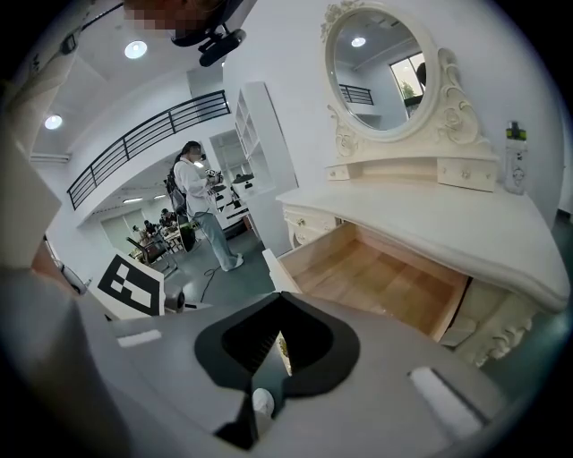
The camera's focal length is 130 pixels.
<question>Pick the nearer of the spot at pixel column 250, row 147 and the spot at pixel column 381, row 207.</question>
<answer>The spot at pixel column 381, row 207.</answer>
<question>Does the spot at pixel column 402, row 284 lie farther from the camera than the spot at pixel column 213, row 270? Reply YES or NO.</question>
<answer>NO.</answer>
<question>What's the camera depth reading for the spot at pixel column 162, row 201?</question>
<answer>3.80 meters.</answer>
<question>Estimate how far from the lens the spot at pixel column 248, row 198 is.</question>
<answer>1.25 meters.</answer>
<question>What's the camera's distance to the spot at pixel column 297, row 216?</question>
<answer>0.59 meters.</answer>
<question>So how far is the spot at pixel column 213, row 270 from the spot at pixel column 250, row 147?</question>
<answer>1.69 meters.</answer>
